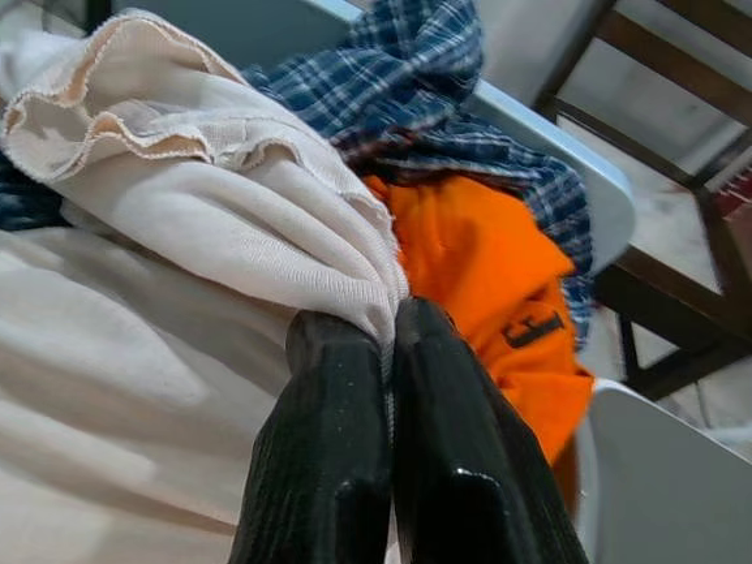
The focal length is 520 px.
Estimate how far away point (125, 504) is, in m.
0.103
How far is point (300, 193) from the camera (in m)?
0.101
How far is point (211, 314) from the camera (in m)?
0.106
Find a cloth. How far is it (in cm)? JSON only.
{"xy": [192, 149], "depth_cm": 11.2}
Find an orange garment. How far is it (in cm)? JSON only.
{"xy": [475, 257], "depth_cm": 19.8}
